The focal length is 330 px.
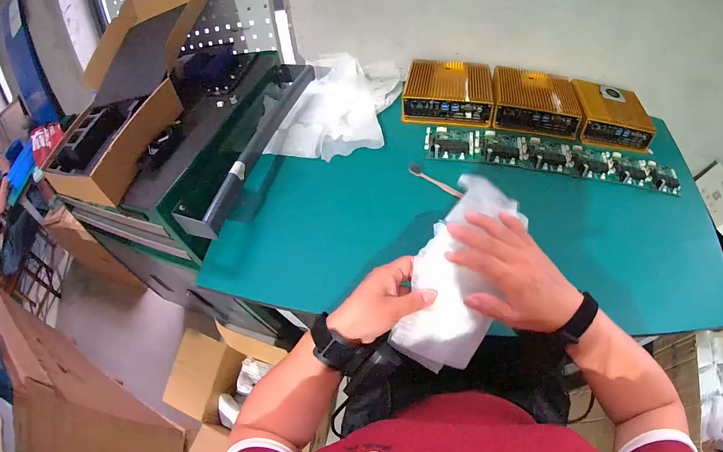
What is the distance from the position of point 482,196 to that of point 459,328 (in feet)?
0.471

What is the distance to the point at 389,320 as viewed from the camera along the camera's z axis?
0.325 metres

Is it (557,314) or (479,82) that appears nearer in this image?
(557,314)

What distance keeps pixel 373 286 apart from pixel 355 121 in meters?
0.425

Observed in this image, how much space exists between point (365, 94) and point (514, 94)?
330 millimetres

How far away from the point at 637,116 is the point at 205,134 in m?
0.885

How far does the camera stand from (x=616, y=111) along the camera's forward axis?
0.525 meters

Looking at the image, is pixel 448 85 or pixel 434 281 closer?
pixel 434 281

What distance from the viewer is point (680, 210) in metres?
0.428

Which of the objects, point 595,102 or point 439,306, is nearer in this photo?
point 439,306

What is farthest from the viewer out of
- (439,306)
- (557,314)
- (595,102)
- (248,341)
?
(248,341)

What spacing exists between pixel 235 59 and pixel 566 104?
77.0 centimetres

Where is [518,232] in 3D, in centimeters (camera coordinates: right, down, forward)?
(15.8, 0.8, 30.9)

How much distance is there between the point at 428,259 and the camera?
349 mm

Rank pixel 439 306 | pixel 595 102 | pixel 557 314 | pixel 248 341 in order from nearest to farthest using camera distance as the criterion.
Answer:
1. pixel 557 314
2. pixel 439 306
3. pixel 595 102
4. pixel 248 341

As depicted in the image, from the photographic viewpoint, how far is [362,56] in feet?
2.461

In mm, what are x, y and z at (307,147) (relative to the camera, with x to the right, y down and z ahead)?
(-108, -149, 627)

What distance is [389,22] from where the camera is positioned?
66.0cm

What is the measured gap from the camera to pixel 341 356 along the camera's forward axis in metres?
0.322

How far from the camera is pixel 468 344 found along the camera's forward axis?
0.337 metres

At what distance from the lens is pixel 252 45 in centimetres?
68.9

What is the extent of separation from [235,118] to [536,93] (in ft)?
1.990

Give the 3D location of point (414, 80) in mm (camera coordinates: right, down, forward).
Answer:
(102, -306, 645)
